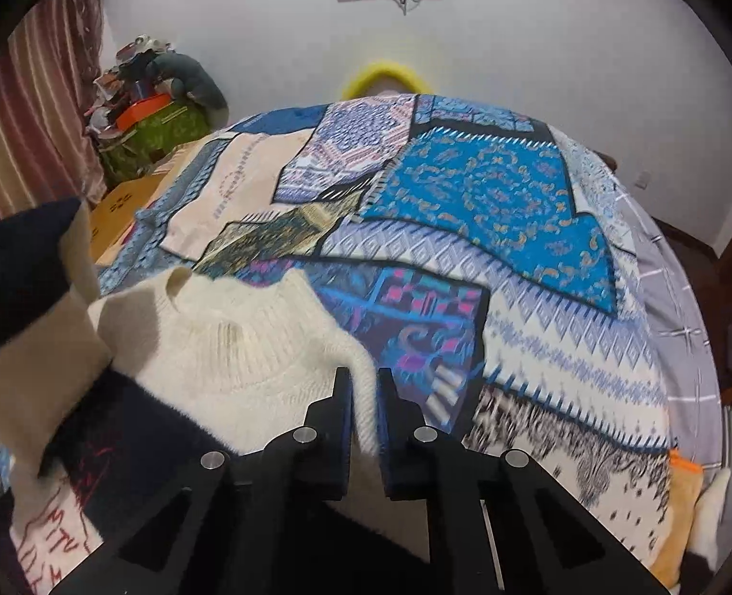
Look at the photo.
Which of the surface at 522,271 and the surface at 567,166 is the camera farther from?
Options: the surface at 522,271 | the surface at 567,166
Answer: the surface at 567,166
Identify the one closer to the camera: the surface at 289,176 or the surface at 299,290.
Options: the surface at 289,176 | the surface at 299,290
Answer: the surface at 299,290
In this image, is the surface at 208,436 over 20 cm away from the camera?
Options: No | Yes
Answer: No
